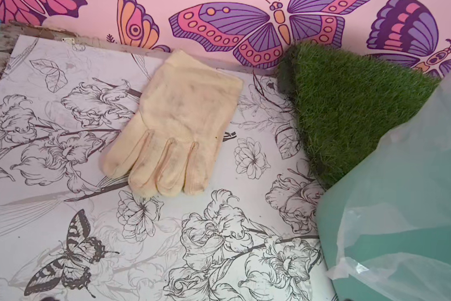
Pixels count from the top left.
Prompt: Does the glove seen at (x=176, y=124) fit in 60 mm of space side to side? (yes/no)
Response: No.

Prompt: Now determine: the grass mat seen at (x=347, y=108) or the glove seen at (x=176, y=124), which is farther from the camera?
Response: The grass mat.

